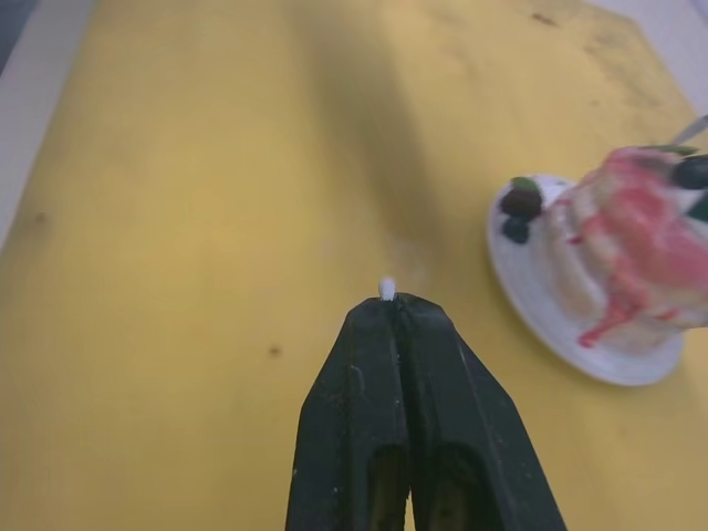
I need the actual distance from the match at pixel (386, 288) to the point at (30, 65), not the on-screen one. [inches] Tell me briefly. Answer: About 7.8 inches.
i need the depth for the match at pixel (386, 288)
[inches] Tell me briefly. Answer: 4.1 inches, roughly.
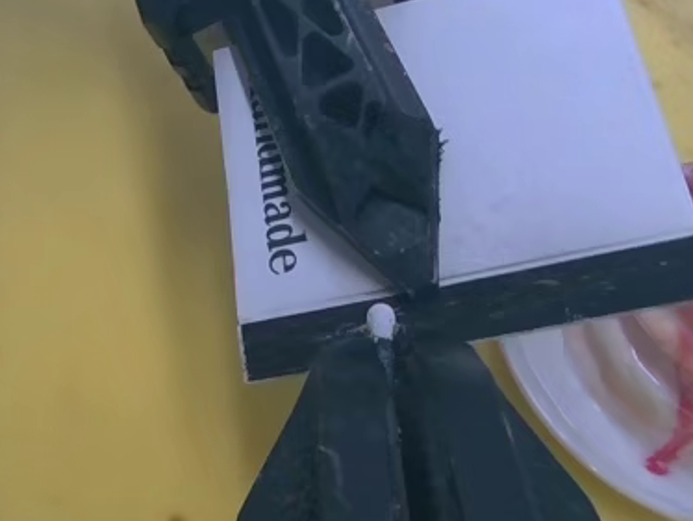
I need the actual distance from the match at pixel (380, 321) to the point at (234, 462), not the on-screen one. [inches] Tell me briefly. Answer: About 4.1 inches.
i need the depth for the match at pixel (380, 321)
[inches] Tell me briefly. Answer: 4.0 inches, roughly.
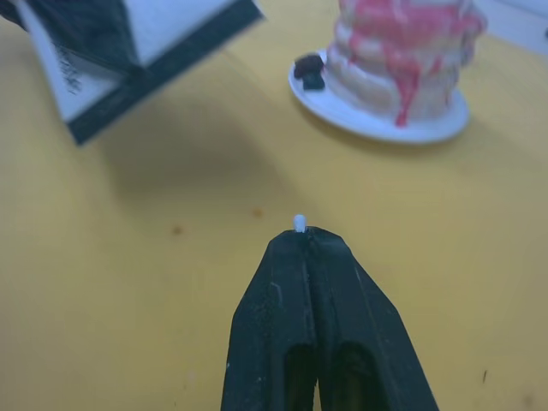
I need the actual distance from the point at (391, 115) to the point at (378, 41), not the on-screen one. [inches] Tell me briefly. Answer: About 1.6 inches.
i need the depth for the point at (158, 291)
[inches] Tell me briefly. Answer: 4.9 inches, roughly.
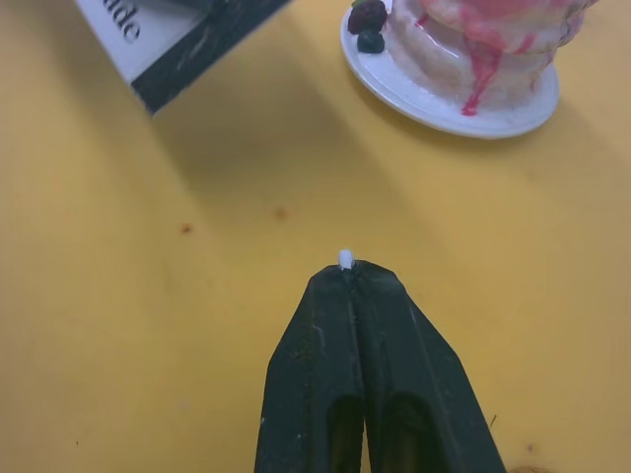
I need the actual distance from the tiny white-tipped match at pixel (345, 258) to the point at (217, 197), not the on-screen one. [inches] Tell me briefly. Answer: About 2.9 inches.
i need the depth for the tiny white-tipped match at pixel (345, 258)
[inches] Tell me briefly. Answer: 4.0 inches, roughly.
